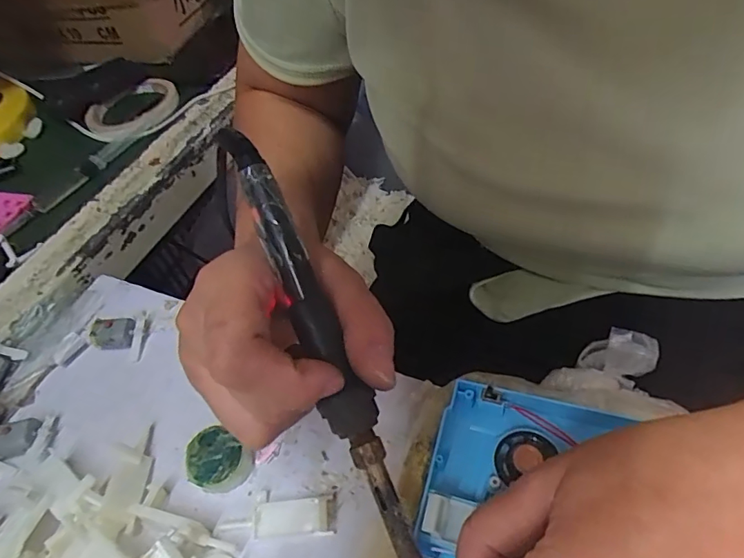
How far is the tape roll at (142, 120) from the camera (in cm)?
52.9
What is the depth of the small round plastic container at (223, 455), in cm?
27.1
